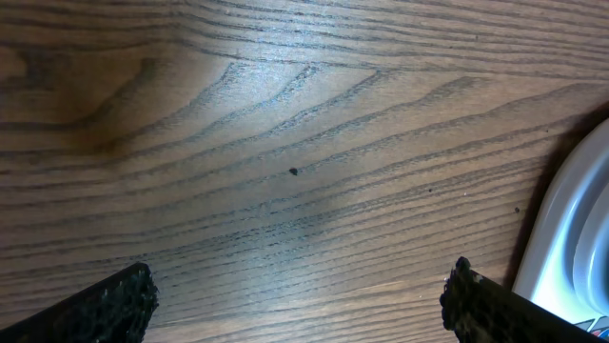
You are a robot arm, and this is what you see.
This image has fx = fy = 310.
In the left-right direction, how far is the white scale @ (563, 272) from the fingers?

16.9 cm right

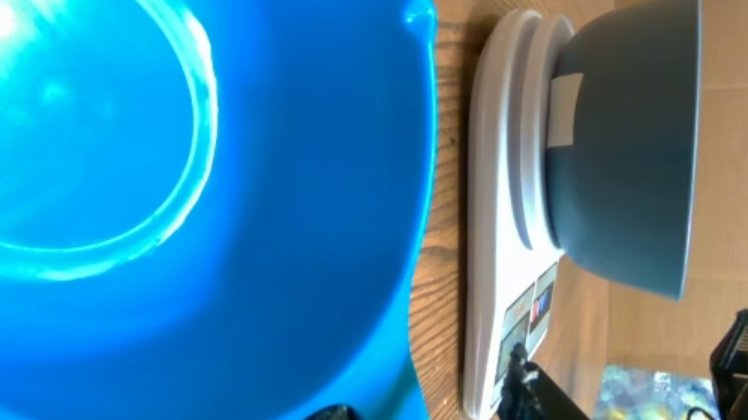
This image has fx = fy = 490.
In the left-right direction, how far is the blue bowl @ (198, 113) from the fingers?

5.2 cm left

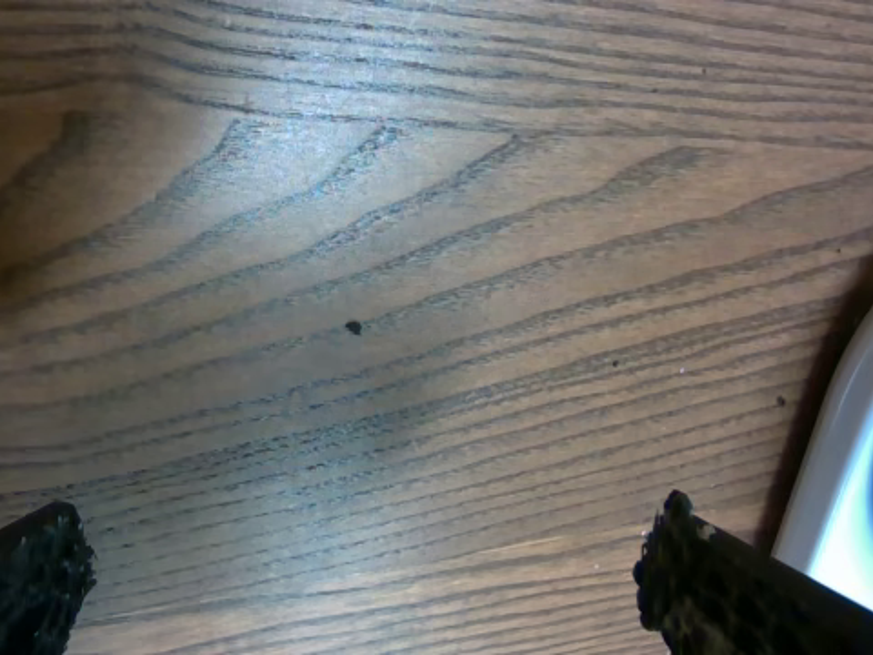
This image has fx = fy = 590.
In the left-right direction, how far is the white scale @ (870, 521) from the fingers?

16.9 cm right

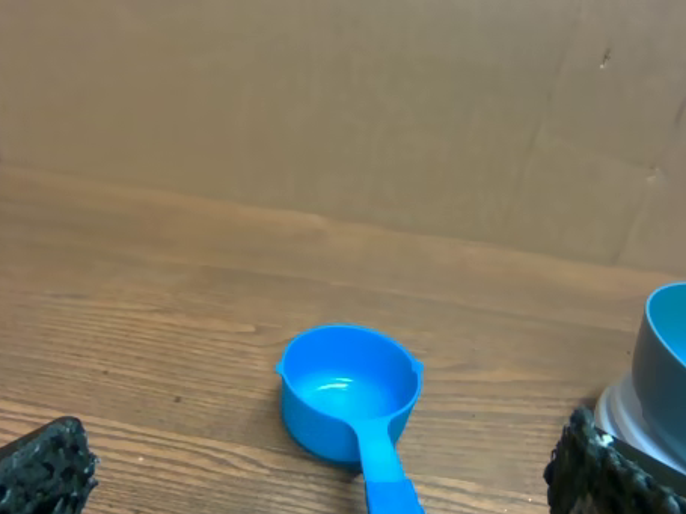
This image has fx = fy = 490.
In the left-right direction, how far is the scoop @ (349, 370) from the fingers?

1.3 cm right

